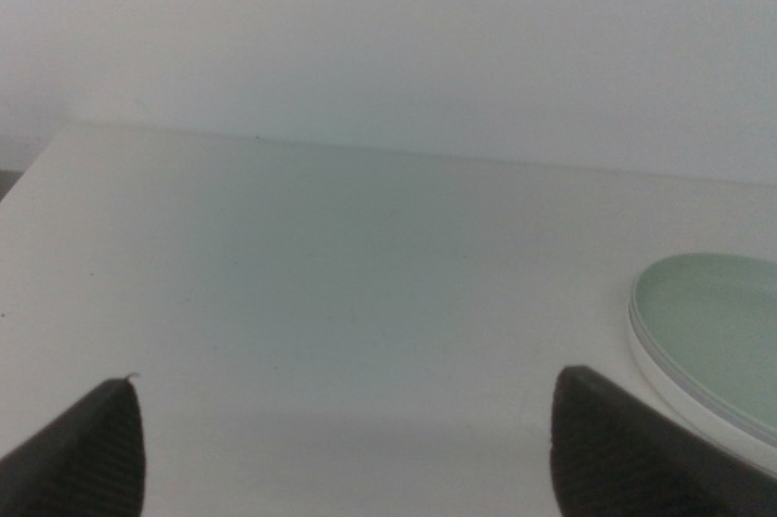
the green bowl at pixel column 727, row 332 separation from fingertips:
410 millimetres
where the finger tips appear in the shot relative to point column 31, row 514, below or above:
above
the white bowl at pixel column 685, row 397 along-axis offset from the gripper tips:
208 millimetres
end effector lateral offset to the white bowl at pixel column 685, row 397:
188 millimetres to the right
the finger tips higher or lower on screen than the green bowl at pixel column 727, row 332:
lower
